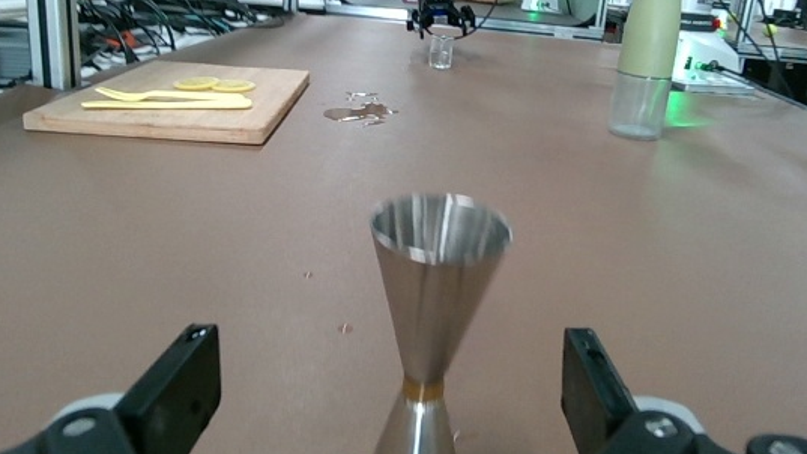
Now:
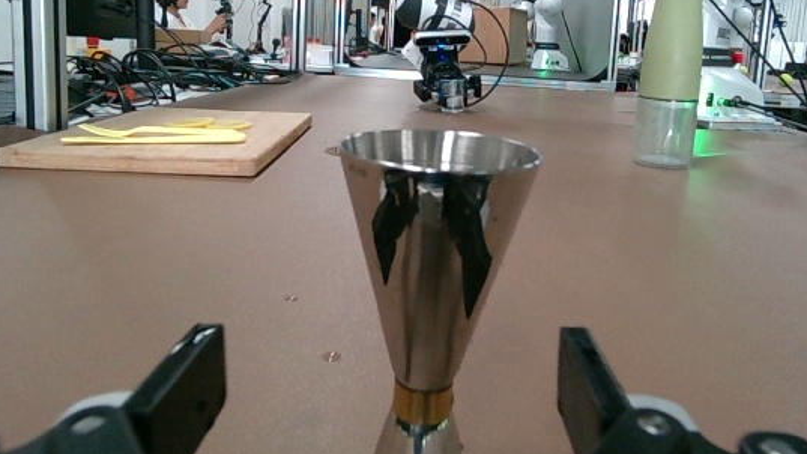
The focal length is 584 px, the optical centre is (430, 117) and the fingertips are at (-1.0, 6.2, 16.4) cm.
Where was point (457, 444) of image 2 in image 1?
[445, 417]
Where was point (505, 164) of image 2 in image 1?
[485, 245]
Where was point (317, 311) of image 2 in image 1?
[331, 287]
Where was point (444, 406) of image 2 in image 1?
[438, 390]
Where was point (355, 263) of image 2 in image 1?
[360, 240]
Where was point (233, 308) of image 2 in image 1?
[253, 284]
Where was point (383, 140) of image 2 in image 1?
[400, 215]
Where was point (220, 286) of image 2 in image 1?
[238, 261]
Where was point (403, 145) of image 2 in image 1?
[414, 220]
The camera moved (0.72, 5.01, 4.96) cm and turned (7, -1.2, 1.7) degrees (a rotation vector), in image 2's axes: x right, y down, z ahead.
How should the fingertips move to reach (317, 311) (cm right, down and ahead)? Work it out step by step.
Same point in image 1: (331, 287)
Lens distortion: small
Without the rotation = (331, 287) rotated by (-7, 1.2, -1.7) degrees = (346, 370)
Shift in y = 370 - 311 = 59 px
Pixels from centre = 370 - 117 = 253 px
Depth = (focal length * move down - pixels from centre * move ahead) / shift = (584 * 5.01 - 253 * 4.96) / 59 = (2925.84 - 1254.88) / 59 = 1670.96 / 59 = 28.3 cm
Right of the camera = (x - centre x) * depth / focal length = (317 - 430) * 28.3 / 584 = -5.5 cm
Down from the camera = (y - centre y) * depth / focal length = (311 - 117) * 28.3 / 584 = 9.4 cm
Offset = (right, down, depth) - fingertips = (-5.5, 9.4, 28.3) - (-1.0, 6.2, 16.4) = (-4.5, 3.2, 11.9) cm
Would the fingertips close on that exact spot? no
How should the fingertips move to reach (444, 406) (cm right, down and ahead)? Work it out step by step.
Same point in image 1: (438, 390)
Lens distortion: small
Without the rotation = (438, 390) rotated by (-7, 1.2, -1.7) degrees = (461, 482)
Shift in y = 482 - 406 = 76 px
Pixels from centre = 482 - 117 = 365 px
Depth = (focal length * move down - pixels from centre * move ahead) / shift = (584 * 5.01 - 365 * 4.96) / 76 = (2925.84 - 1810.4) / 76 = 1115.44 / 76 = 14.7 cm
Right of the camera = (x - centre x) * depth / focal length = (444 - 430) * 14.7 / 584 = 0.4 cm
Down from the camera = (y - centre y) * depth / focal length = (406 - 117) * 14.7 / 584 = 7.3 cm
Offset = (right, down, depth) - fingertips = (0.4, 7.3, 14.7) - (-1.0, 6.2, 16.4) = (1.4, 1.1, -1.7) cm
Would the fingertips close on that exact spot? yes
